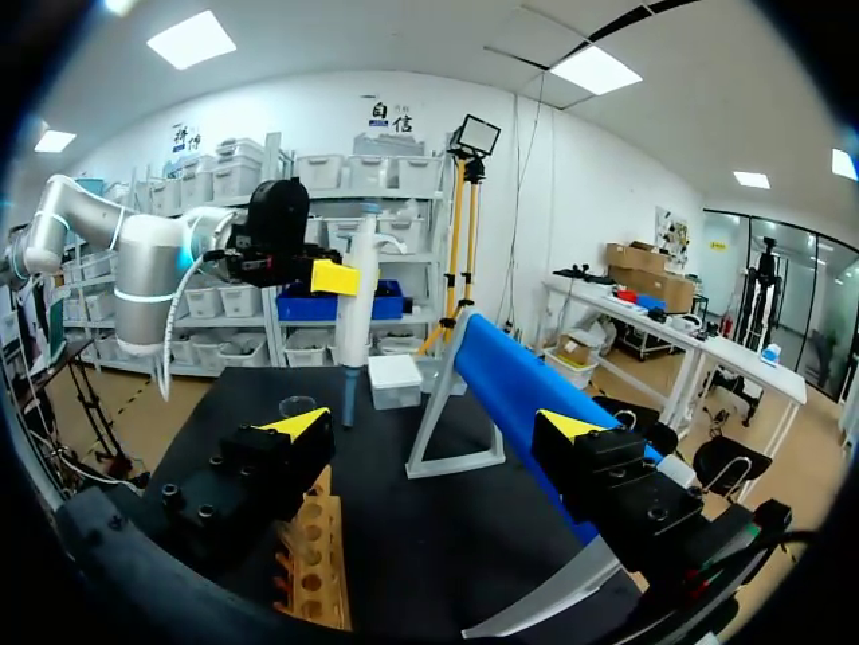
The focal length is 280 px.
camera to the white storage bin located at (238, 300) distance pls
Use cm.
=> 162.2 centimeters
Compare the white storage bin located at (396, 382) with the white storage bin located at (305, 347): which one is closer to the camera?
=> The white storage bin located at (396, 382)
